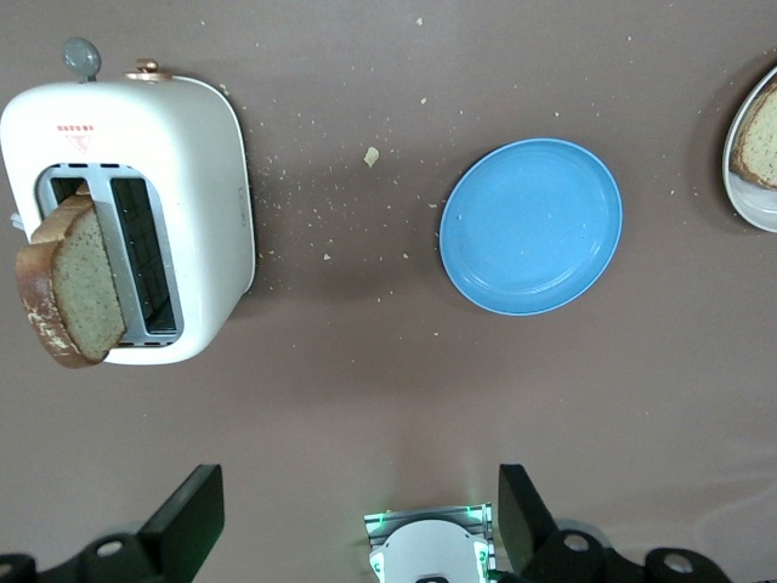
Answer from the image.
Question: Is a leftward sweep from the image centre the one that risks meeting the toaster?
Answer: Yes

Question: Counting everything to the gripper's right as seen by the camera, is the toaster one of the things counted?
Answer: No

